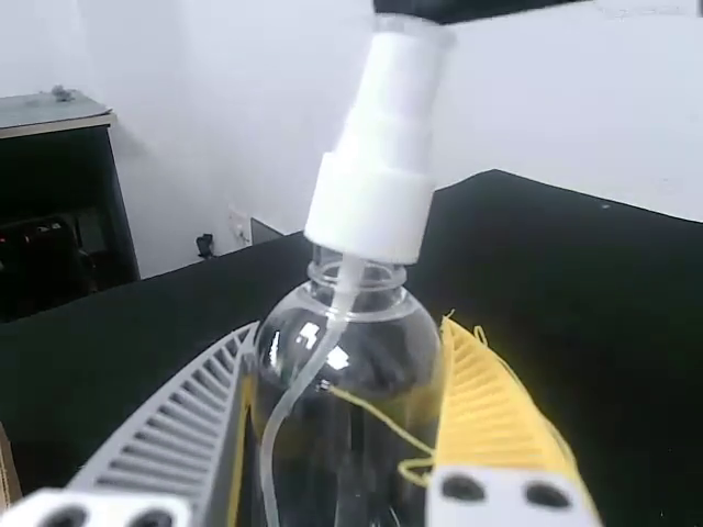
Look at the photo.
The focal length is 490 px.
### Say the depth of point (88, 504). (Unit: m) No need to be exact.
0.07 metres

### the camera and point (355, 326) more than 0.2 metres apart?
no

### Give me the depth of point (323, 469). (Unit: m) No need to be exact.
0.10 metres

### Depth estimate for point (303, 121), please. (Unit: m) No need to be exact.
1.07 metres

